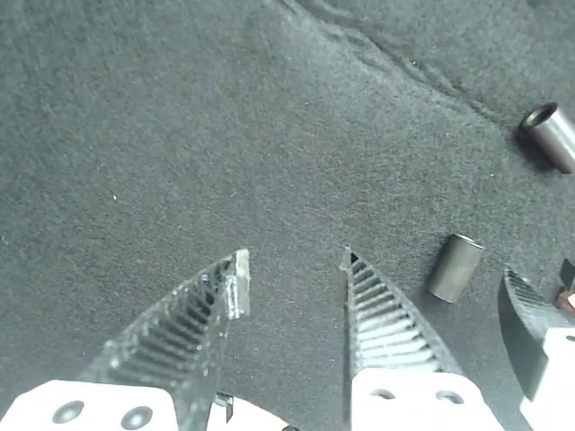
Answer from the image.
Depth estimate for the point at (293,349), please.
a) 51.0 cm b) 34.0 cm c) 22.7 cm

c

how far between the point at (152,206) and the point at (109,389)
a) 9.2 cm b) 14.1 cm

b

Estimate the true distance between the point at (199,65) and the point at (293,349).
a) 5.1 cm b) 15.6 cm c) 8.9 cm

b

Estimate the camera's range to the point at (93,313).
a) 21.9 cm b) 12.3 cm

a

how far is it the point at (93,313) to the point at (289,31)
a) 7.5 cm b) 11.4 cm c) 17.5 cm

c

